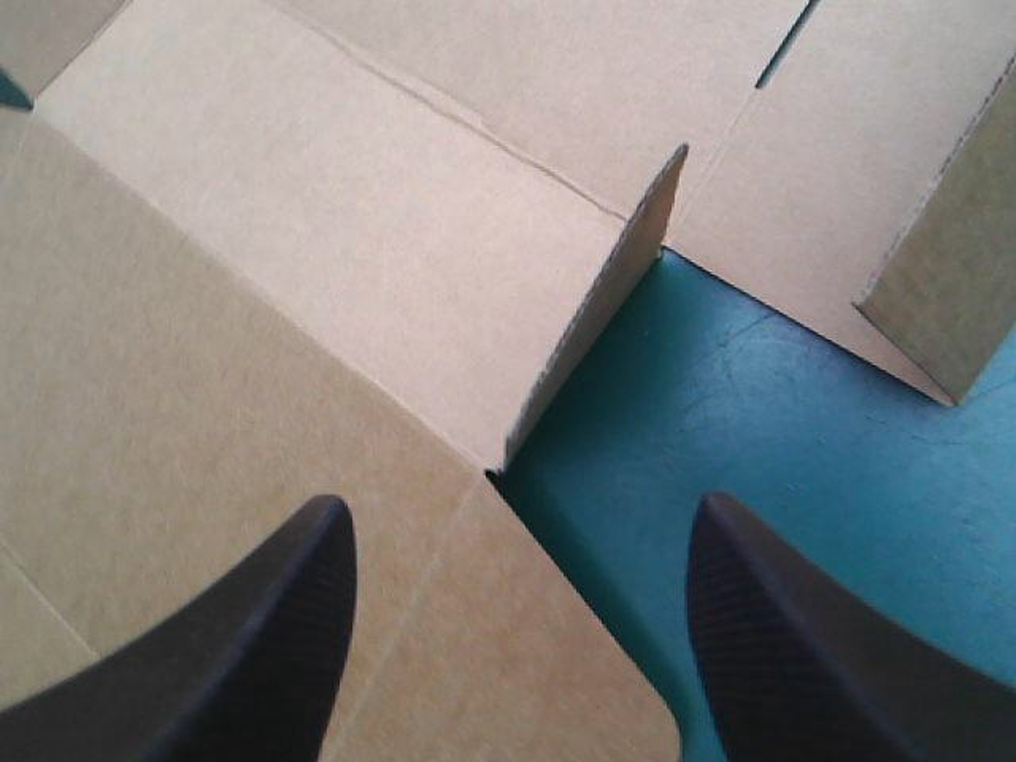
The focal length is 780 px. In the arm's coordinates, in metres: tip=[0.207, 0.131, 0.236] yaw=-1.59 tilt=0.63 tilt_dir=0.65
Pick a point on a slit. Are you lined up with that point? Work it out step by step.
Slit: at (770, 70)
Spot straight below the gripper: (699, 494)
Error right in the picture ≈ 0.024 m
Error up in the picture ≈ 0.144 m
Picture right, in the arm's axes = (cos(yaw), sin(yaw)) = (cos(-1.59), sin(-1.59)) = (-0.019, -1.000)
Picture up, in the arm's axes = (-sin(yaw), cos(yaw)) = (1.000, -0.019)
Move = error right × picture right + error up × picture up = 0.024 × (-0.019, -1.000) + 0.144 × (1.000, -0.019) = (0.144, -0.027) m
New position = tip + move = (0.207, 0.131) + (0.144, -0.027) = (0.351, 0.104) m
Length of the move = √(0.144² + (-0.027)²) = 0.147 m
Lined up (within 0.02 m)? 0.147 ≥ 0.02, so no
